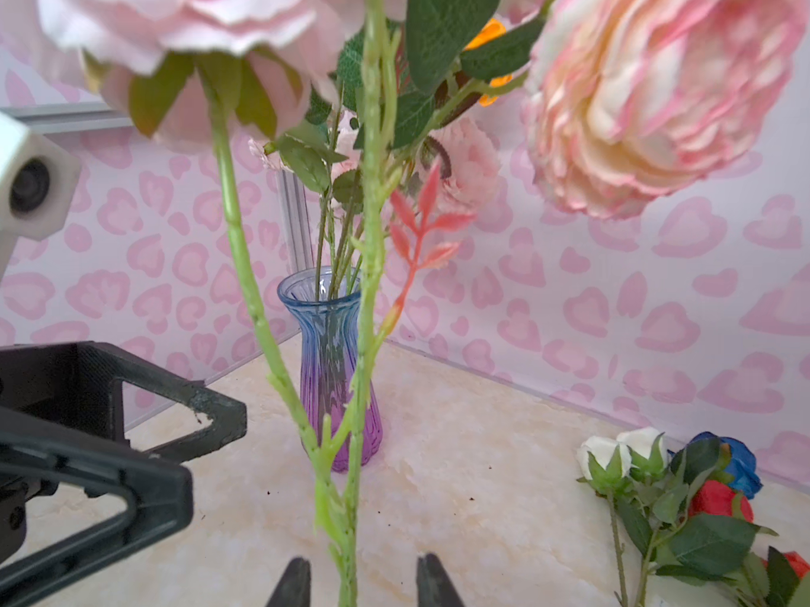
If the image is revealed gradually from the bottom up, which of the purple-blue vase at pixel (326, 318) or the red rose at pixel (713, 498) appears last?
the purple-blue vase
Approaching the red rose at pixel (713, 498) to sweep it over to the purple-blue vase at pixel (326, 318): come at it from the right or left, in camera terms?
right
If x-coordinates increased from the right edge toward the left edge, would the red rose at pixel (713, 498) have a higher x-coordinate than the purple-blue vase at pixel (326, 318)?
no
In a top-to-bottom list of what's in the photo, would the red rose at pixel (713, 498) be placed after the purple-blue vase at pixel (326, 318)?
yes
